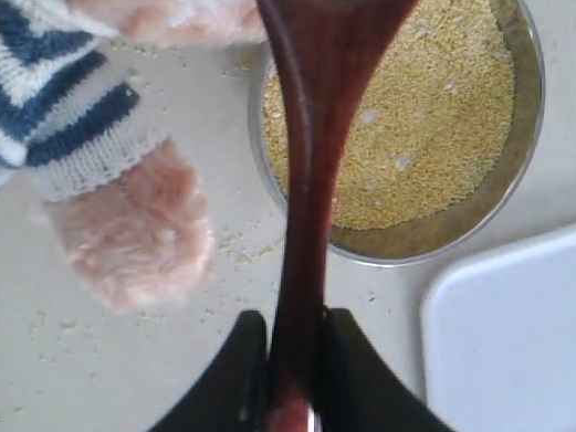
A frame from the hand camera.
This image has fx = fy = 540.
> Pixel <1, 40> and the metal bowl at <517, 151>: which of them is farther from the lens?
The metal bowl at <517, 151>.
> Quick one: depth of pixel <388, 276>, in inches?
12.7in.
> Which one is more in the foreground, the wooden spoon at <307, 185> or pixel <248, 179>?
The wooden spoon at <307, 185>.
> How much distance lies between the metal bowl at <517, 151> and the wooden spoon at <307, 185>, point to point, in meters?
0.192m.
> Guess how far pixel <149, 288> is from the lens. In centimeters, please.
17.5cm.
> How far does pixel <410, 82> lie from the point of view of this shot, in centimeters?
25.5cm.
